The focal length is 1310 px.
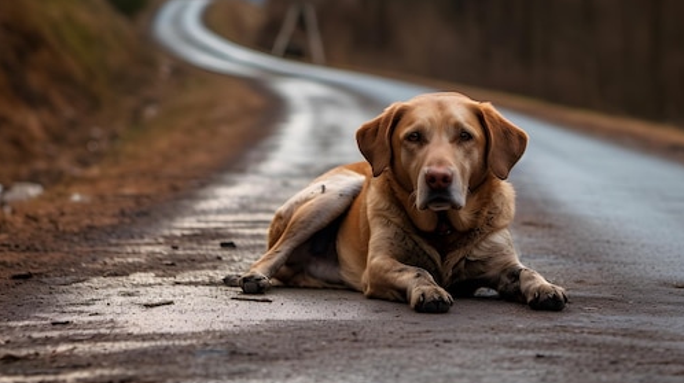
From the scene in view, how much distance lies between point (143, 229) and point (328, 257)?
11.4 ft

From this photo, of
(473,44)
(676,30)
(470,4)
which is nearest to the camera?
(676,30)

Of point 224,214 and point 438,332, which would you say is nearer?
point 438,332

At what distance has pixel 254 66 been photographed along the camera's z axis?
43463mm

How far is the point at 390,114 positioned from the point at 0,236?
16.3 feet

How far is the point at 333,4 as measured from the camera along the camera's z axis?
69.9 m

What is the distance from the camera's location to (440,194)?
6497mm

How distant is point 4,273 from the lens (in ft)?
28.6

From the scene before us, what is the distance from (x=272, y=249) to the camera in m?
7.95

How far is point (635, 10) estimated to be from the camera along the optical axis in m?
47.1

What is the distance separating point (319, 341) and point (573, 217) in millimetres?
6342

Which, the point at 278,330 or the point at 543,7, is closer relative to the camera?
the point at 278,330

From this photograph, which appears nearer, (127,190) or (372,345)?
(372,345)

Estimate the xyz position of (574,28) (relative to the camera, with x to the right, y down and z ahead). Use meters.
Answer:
(8.75, -6.14, 49.28)

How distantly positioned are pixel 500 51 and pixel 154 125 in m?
29.2

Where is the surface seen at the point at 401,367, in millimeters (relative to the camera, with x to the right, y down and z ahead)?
(235, 690, 5163)

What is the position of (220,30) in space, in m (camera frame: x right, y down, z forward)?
(-6.20, -8.19, 66.99)

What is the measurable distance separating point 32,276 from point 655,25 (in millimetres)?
34292

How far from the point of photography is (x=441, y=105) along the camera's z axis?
702 centimetres

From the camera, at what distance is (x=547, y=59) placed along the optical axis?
47519 mm

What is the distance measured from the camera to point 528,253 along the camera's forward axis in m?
9.47

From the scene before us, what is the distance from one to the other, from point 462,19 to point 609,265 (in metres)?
56.6

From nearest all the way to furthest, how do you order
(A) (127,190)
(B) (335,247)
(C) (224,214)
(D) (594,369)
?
(D) (594,369)
(B) (335,247)
(C) (224,214)
(A) (127,190)
